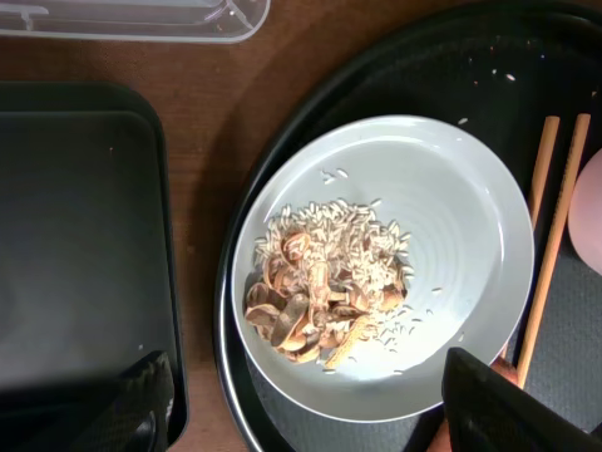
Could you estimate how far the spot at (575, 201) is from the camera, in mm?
259 millimetres, roughly.
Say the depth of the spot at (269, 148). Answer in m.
The depth is 0.215 metres.
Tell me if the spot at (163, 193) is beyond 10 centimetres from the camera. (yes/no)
Yes.
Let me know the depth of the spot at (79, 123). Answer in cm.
About 21.1 centimetres from the camera.
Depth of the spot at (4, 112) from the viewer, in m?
0.204 metres from the camera.
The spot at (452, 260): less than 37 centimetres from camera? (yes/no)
Yes.
